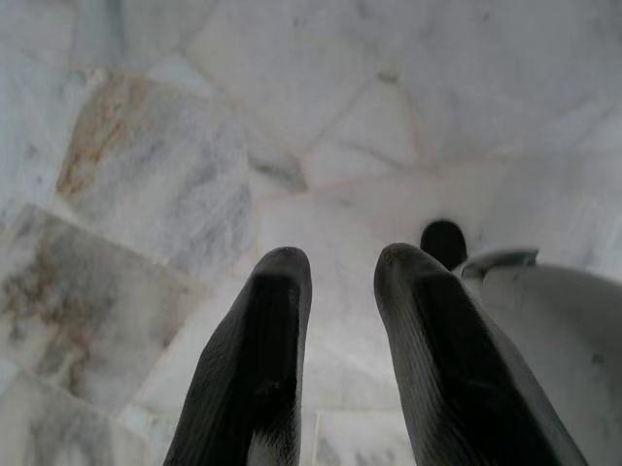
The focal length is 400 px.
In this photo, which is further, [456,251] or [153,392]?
[153,392]

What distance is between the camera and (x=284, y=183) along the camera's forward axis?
691mm

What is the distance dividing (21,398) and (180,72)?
2.458ft

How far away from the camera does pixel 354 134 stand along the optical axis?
2.176 ft

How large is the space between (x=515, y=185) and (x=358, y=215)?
0.252 m

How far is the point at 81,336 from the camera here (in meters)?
0.787

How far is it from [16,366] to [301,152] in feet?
2.460

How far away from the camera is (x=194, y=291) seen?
0.731 m

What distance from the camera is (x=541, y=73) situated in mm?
608

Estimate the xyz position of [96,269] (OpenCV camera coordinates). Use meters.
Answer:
(-0.430, 0.071, 0.775)

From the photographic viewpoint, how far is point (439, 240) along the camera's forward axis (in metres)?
0.634

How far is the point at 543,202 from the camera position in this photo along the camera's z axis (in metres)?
0.611

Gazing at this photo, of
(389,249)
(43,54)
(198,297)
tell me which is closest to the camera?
(389,249)

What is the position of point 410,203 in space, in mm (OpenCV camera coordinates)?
(159, -50, 646)

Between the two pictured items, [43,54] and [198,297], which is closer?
[198,297]

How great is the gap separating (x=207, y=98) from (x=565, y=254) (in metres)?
0.660

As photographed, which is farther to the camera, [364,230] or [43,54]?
[43,54]

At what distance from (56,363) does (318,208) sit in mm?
630

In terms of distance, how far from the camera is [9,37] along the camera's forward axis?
84.2 cm

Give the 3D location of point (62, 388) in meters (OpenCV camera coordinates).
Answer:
(-0.514, 0.318, 0.802)

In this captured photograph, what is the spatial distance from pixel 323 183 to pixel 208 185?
214mm

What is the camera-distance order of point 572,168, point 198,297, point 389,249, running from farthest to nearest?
point 198,297, point 572,168, point 389,249

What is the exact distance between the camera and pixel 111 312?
2.527ft
